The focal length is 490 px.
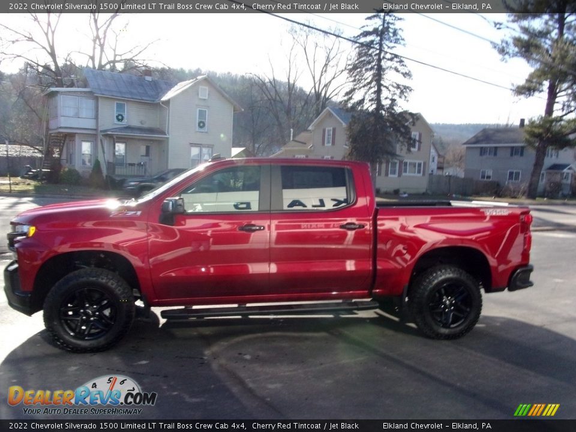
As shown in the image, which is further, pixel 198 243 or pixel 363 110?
pixel 363 110

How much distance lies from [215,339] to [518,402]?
3.05 metres

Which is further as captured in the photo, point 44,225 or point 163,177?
point 163,177

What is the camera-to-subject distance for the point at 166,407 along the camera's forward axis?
3.84 metres

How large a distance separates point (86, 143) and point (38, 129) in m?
16.5

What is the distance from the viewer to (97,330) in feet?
16.1

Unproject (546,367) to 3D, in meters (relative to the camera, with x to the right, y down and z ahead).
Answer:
(2.56, 1.50, 4.80)

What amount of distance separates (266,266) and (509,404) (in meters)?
2.52

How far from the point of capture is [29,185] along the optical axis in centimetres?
3127

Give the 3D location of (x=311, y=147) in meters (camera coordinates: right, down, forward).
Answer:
(2.36, -7.01, 49.66)

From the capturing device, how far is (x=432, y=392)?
4188mm

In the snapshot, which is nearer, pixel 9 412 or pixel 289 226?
pixel 9 412

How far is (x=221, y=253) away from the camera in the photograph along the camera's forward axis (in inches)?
195

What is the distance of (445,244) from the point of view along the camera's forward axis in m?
5.44

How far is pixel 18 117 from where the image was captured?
52.9 m

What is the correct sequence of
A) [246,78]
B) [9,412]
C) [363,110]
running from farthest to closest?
1. [246,78]
2. [363,110]
3. [9,412]

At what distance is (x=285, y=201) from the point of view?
5191mm

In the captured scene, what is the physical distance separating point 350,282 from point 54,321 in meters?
3.04

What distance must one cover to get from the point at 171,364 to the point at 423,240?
9.65 feet

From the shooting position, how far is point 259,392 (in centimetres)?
411

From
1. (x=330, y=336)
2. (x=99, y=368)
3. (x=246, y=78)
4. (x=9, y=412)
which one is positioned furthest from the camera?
(x=246, y=78)

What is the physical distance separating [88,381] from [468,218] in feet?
13.9

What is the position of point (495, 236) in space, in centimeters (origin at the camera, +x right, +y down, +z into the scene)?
(237, 23, 557)
